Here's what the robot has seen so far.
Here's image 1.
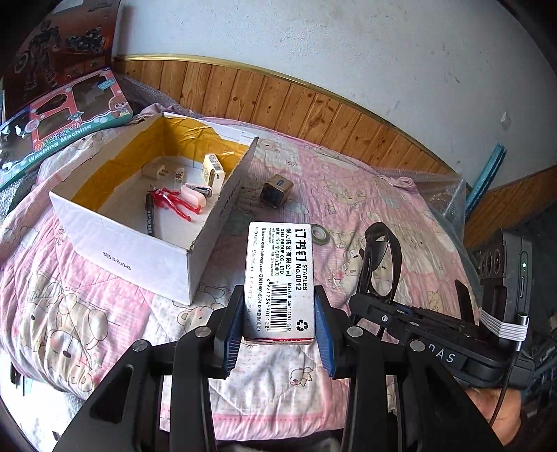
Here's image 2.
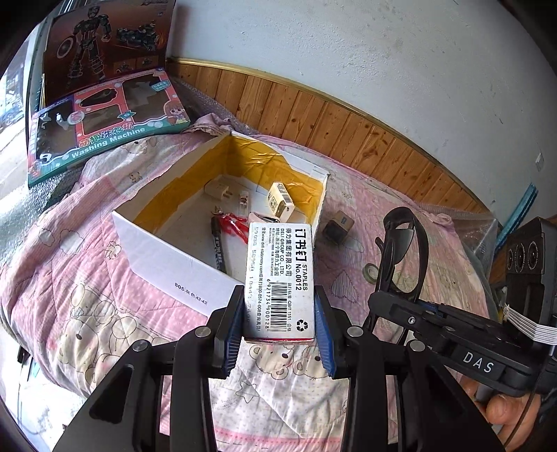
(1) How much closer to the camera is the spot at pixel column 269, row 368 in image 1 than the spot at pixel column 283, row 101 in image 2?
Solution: 0.386 m
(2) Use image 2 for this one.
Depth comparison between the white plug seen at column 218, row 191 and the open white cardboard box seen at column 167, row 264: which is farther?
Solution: the white plug
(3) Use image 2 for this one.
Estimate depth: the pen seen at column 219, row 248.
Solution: around 0.334 m
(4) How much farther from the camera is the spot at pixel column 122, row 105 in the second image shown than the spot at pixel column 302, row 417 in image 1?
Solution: 0.202 m
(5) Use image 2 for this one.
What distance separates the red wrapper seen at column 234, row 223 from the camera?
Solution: around 0.382 m
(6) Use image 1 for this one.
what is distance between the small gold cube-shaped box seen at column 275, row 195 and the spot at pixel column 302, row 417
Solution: around 0.390 m
